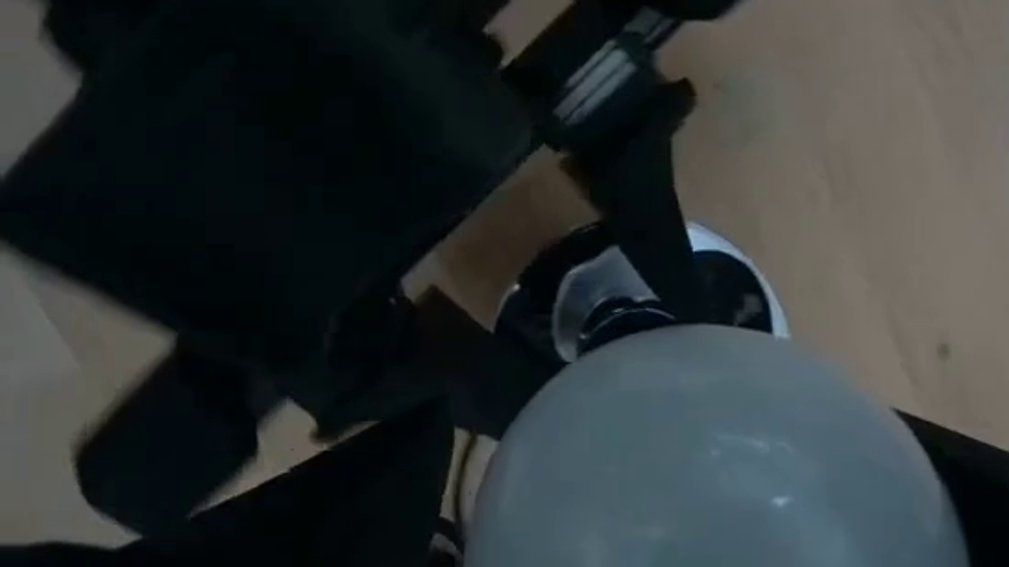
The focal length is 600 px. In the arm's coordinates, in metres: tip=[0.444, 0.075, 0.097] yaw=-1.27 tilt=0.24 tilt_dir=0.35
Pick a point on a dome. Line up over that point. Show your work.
Dome: pixel (710, 486)
Going straight down, the gripper lands at: (653, 416)
Offset right in the picture ≈ 0.002 m
Offset up in the picture ≈ 0.004 m
Picture right, in the arm's axes = (cos(yaw), sin(yaw)) = (cos(-1.27), sin(-1.27)) = (0.296, -0.955)
Picture up, in the arm's axes = (-sin(yaw), cos(yaw)) = (0.955, 0.296)
Move = offset right * picture right + offset up * picture up = 0.002 * (0.296, -0.955) + 0.004 * (0.955, 0.296) = (0.004, -0.001) m
Target = tip + move = (0.444, 0.075) + (0.004, -0.001) = (0.448, 0.074) m
Distance to move = sqrt(0.004^2 + (-0.001)^2) = 0.004 m
Lined up already (within 0.02 m)? 0.004 < 0.02, so yes
